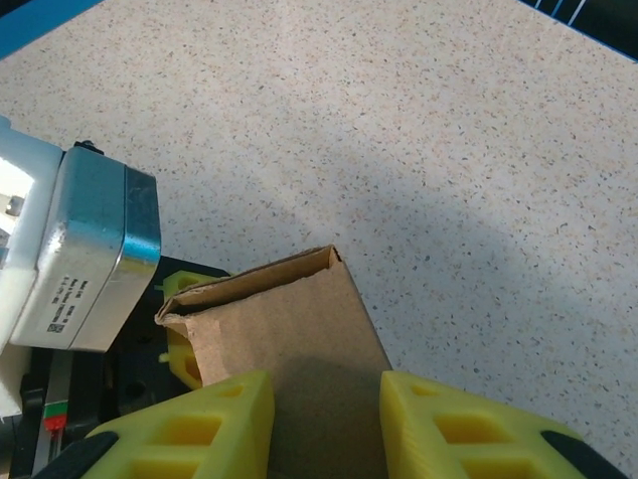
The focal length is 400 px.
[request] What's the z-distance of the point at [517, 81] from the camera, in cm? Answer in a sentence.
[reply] That's 34.0 centimetres.
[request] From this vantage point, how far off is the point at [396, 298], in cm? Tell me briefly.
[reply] Around 26.8 centimetres.
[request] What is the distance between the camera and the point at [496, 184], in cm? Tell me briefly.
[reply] 29.9 centimetres, roughly.
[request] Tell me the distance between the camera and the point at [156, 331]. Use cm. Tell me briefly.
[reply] About 14.4 centimetres.
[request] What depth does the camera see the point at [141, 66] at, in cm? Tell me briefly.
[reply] Around 37.5 centimetres.
